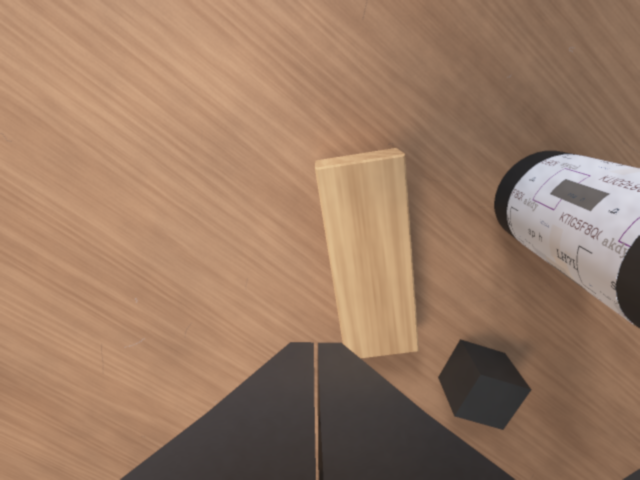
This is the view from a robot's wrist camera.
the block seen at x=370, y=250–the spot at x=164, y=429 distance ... 0.20 m.
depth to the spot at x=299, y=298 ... 0.22 m.
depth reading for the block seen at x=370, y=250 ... 0.18 m.
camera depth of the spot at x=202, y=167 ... 0.19 m.
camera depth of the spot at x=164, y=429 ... 0.25 m.
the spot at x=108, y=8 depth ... 0.16 m.
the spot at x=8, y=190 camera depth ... 0.19 m.
